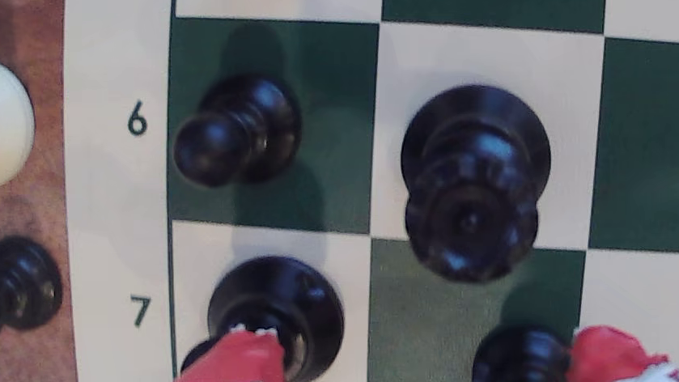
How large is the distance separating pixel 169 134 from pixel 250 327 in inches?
1.46

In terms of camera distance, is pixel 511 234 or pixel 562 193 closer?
pixel 511 234

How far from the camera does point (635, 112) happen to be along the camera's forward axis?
0.16 metres

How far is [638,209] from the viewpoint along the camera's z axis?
0.16 meters

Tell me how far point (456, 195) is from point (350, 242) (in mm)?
36

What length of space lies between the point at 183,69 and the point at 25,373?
0.07m

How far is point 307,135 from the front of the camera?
6.66 inches

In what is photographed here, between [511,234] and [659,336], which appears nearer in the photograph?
[511,234]

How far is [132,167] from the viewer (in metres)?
0.17

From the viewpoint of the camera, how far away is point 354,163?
6.64 inches

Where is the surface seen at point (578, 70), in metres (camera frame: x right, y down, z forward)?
(0.039, -0.020, 0.160)

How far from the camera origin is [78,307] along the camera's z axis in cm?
18.3

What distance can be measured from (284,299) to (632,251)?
0.195 feet

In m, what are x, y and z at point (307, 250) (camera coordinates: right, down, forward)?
(-0.006, 0.010, 0.173)

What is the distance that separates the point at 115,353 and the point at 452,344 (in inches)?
2.53

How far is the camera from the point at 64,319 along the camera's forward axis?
0.18 m

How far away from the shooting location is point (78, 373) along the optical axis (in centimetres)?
18.7

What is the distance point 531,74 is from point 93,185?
81 mm

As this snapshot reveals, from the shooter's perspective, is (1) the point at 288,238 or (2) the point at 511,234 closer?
(2) the point at 511,234

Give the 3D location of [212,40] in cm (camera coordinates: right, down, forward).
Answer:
(-2.2, -2.6, 16.8)

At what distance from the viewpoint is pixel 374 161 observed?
168 mm
